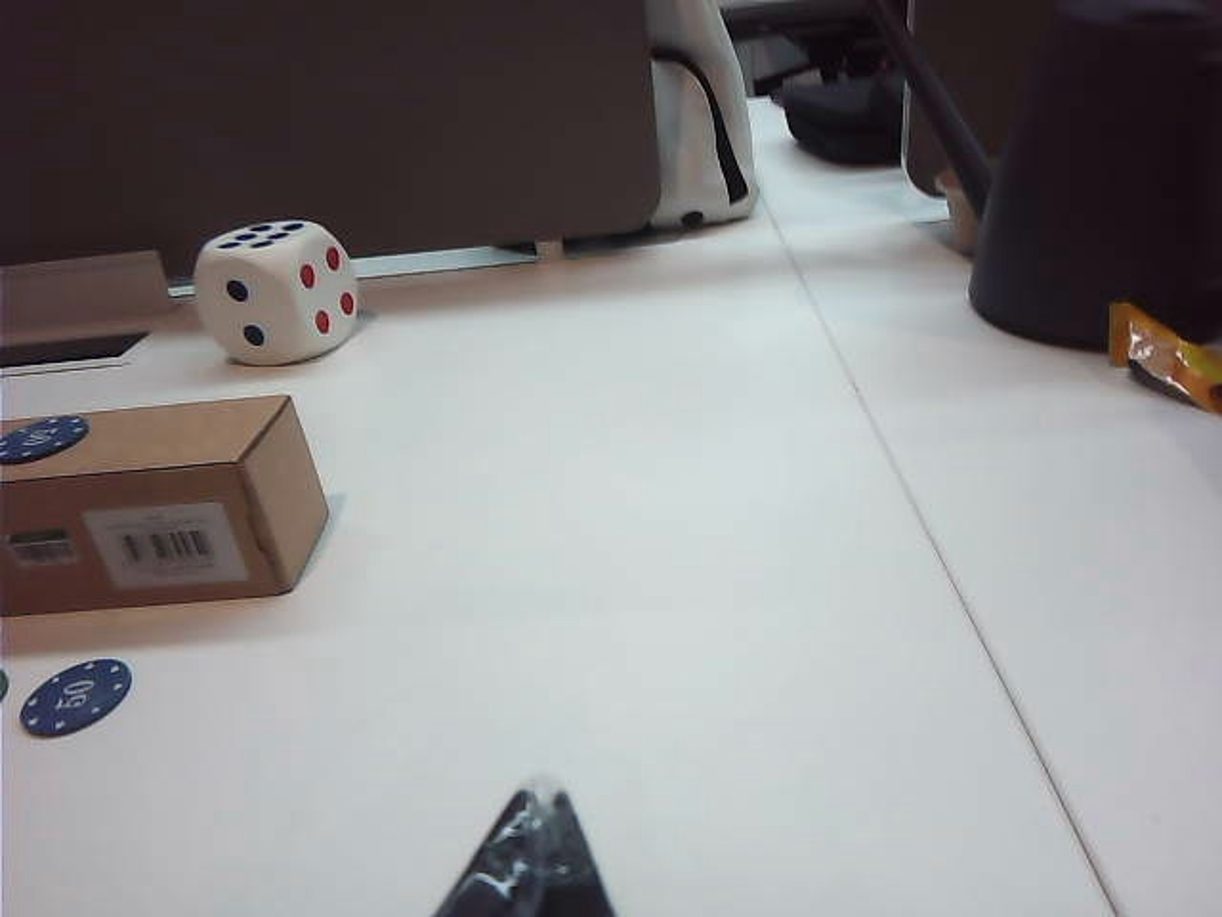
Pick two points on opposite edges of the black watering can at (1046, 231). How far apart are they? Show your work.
True size ≈ 17.0 cm
Opposite edges: (1046, 39), (1046, 341)
Size in pixels = 341 - 39 = 302 px
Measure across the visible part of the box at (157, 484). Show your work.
True size ≈ 8.9 cm
Opposite edges: (151, 408), (167, 602)
Size in pixels = √((167 - 151)² + (602 - 408)²) = 195 px
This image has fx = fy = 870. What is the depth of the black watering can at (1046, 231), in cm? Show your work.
Depth = focal length × true size / size in pixels = 870 × 17.0 / 302 = 49.0 cm
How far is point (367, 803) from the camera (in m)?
0.28
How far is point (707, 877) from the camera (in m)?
0.25
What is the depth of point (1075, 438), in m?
0.43
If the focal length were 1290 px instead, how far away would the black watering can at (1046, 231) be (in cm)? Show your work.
Depth = focal length × true size / size in pixels = 1290 × 17.0 / 302 = 72.6 cm
